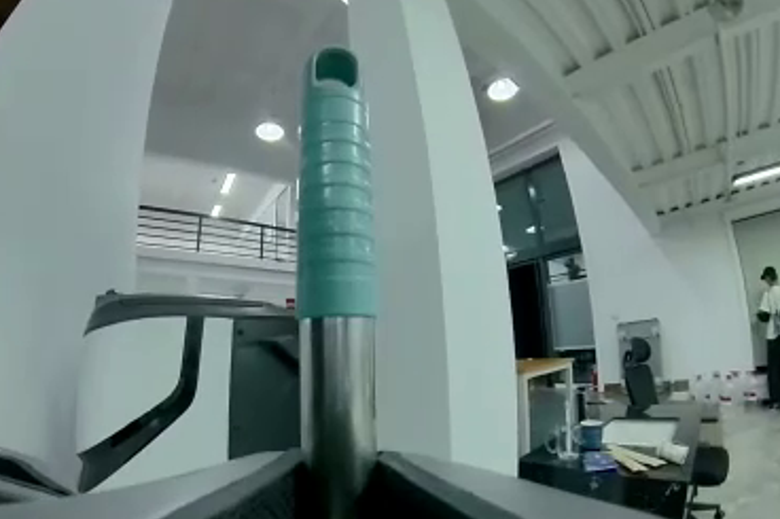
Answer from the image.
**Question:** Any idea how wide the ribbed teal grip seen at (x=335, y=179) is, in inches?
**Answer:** 0.9 in.

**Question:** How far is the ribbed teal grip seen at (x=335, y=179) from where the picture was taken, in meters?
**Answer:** 0.097 m.

